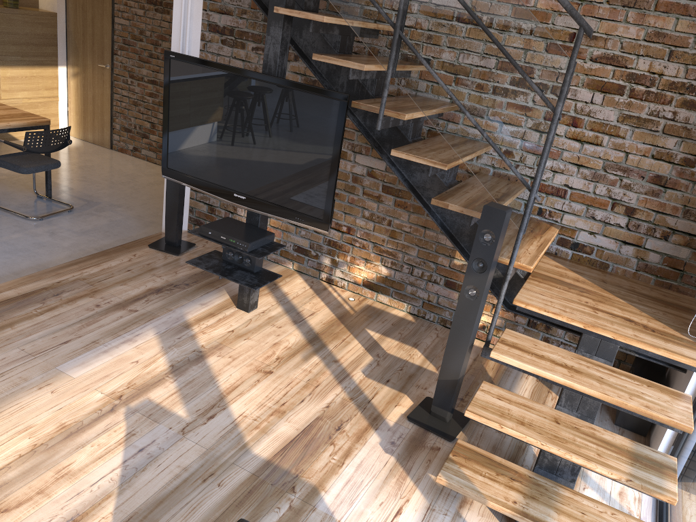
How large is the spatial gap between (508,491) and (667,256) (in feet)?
5.84

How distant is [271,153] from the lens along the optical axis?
333 cm

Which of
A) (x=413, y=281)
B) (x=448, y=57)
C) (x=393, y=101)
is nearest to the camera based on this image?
(x=448, y=57)

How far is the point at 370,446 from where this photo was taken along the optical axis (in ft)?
9.59

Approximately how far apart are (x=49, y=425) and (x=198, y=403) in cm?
66

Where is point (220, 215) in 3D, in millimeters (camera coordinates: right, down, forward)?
(-1023, -437, 4839)

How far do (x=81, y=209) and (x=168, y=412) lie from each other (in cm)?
341

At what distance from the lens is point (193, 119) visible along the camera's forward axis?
11.5 ft

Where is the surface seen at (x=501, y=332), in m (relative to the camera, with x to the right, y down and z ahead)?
(1.03, 0.41, 4.03)

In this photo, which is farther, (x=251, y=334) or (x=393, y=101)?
(x=251, y=334)

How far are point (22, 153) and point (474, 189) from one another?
13.8 feet

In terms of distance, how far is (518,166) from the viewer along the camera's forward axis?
2729mm

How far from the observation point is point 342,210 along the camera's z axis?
432 centimetres

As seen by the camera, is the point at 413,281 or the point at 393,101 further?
the point at 413,281

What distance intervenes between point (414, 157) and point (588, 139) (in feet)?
3.78

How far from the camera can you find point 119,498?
7.81 feet

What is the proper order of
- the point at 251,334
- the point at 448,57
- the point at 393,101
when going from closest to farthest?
the point at 448,57 < the point at 393,101 < the point at 251,334

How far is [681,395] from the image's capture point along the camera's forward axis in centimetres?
275

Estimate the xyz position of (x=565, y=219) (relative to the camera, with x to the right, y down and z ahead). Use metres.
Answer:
(1.31, -0.31, 3.64)

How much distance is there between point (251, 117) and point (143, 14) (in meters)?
4.39

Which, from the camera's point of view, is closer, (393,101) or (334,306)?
(393,101)

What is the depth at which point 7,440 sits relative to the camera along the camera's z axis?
2.56 m

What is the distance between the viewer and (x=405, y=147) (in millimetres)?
3161
